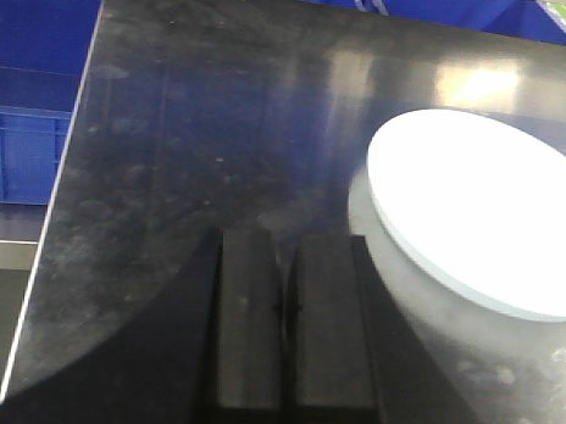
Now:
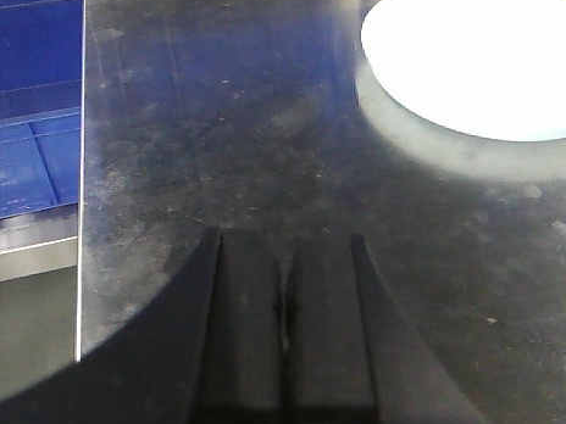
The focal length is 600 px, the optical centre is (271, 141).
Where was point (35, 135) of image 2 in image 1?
[2, 128]
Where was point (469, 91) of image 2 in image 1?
[461, 243]
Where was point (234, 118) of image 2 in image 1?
[220, 206]
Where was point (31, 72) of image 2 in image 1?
[14, 53]
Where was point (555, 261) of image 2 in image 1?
out of view
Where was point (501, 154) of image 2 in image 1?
[481, 322]
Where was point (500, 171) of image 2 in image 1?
[476, 342]
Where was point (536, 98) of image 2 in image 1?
[525, 268]
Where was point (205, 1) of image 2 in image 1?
[219, 62]
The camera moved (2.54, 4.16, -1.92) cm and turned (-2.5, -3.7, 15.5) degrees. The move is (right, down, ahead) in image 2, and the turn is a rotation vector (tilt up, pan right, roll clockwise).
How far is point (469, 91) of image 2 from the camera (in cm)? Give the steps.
Match in image 1: (461, 243)
Lens distortion: small
Without the rotation = (461, 243) rotated by (2.5, 3.7, -15.5) degrees = (521, 158)
Disparity in y = 158 − 91 = 67 px
Pixels from centre = 158 − 141 = 17 px
Depth = (focal length × move down − pixels from centre × move ahead) / disparity = (600 × 4.16 − 17 × (-1.92)) / 67 = (2496 − (-32.64)) / 67 = 2528.64 / 67 = 37.7 cm
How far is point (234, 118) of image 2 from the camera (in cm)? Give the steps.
Match in image 1: (220, 206)
Lens distortion: small
Without the rotation = (220, 206) rotated by (2.5, 3.7, -15.5) degrees = (274, 186)
Disparity in y = 186 − 118 = 68 px
Pixels from centre = 186 − 141 = 45 px
Depth = (focal length × move down − pixels from centre × move ahead) / disparity = (600 × 4.16 − 45 × (-1.92)) / 68 = (2496 − (-86.4)) / 68 = 2582.4 / 68 = 38.0 cm
